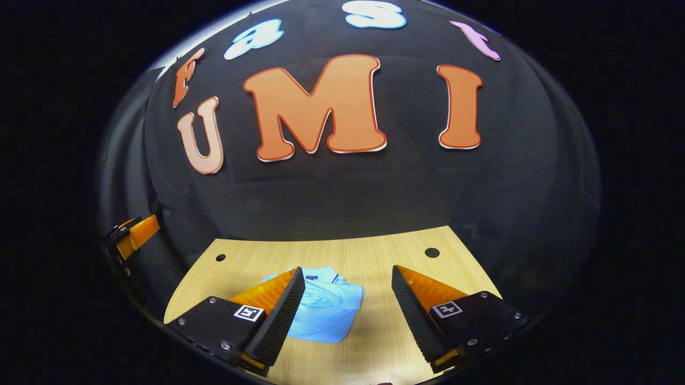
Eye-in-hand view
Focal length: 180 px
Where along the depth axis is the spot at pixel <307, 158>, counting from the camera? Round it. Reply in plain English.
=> Around 43 centimetres.
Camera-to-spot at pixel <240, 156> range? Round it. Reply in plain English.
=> Estimated at 42 centimetres.
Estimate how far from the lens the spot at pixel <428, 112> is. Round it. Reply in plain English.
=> Around 35 centimetres.
